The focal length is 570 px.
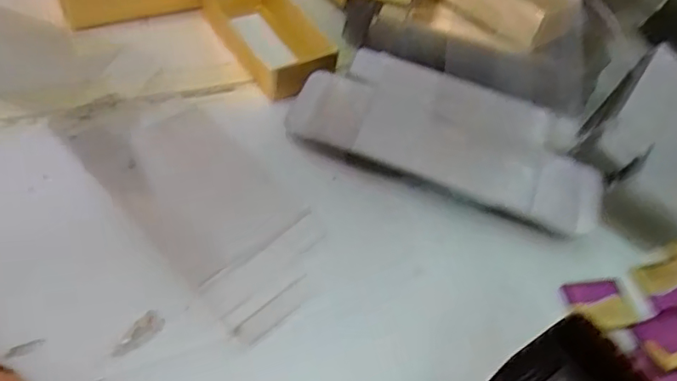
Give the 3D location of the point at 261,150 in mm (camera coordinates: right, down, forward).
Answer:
(-52, -27, 383)

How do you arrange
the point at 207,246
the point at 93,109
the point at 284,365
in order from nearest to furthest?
the point at 284,365 < the point at 207,246 < the point at 93,109

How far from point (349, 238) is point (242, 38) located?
242 millimetres

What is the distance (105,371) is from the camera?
28.5 centimetres

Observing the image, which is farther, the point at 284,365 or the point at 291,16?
the point at 291,16

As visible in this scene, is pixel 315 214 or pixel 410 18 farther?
pixel 410 18

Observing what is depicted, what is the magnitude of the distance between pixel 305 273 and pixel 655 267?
0.755ft

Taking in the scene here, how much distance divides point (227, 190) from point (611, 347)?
0.234 meters

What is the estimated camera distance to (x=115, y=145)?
1.212 ft

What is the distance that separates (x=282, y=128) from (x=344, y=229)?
0.292 ft

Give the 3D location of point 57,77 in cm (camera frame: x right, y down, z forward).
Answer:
(-20.3, -8.1, 41.2)

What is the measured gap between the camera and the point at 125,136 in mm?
373

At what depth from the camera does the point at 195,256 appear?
331 millimetres

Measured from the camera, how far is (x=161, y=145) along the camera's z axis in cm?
37.8

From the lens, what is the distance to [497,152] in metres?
0.377

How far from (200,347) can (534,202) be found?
219 millimetres

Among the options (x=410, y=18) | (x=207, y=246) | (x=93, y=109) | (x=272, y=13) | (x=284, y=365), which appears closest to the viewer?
(x=284, y=365)

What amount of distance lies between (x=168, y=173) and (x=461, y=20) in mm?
236

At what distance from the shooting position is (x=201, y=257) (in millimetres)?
331

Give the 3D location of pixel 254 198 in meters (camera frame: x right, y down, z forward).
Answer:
(-0.053, 0.005, 0.363)

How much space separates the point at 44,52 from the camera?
43.9 cm

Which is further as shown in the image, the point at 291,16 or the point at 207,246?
the point at 291,16

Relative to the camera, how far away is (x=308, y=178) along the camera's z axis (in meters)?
0.369
